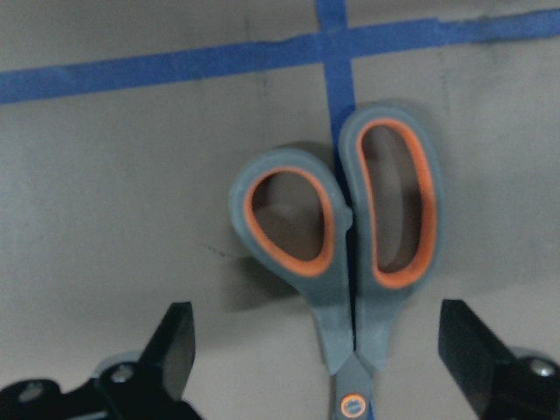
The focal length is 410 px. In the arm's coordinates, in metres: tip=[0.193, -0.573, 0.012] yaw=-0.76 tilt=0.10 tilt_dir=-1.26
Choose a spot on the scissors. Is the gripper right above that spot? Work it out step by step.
Scissors: pixel (354, 315)
Spot straight below the gripper: (316, 307)
Error right in the picture ≈ 0.016 m
Error up in the picture ≈ -0.007 m
Picture right, in the arm's axes = (cos(yaw), sin(yaw)) = (cos(-0.76), sin(-0.76)) = (0.725, -0.689)
Picture up, in the arm's axes = (-sin(yaw), cos(yaw)) = (0.689, 0.725)
Move = error right × picture right + error up × picture up = 0.016 × (0.725, -0.689) + (-0.007) × (0.689, 0.725) = (0.007, -0.016) m
Target = tip + move = (0.193, -0.573) + (0.007, -0.016) = (0.200, -0.589) m
Length of the move = √(0.007² + (-0.016)²) = 0.017 m
Lined up (within 0.02 m)? 0.017 < 0.02, so yes
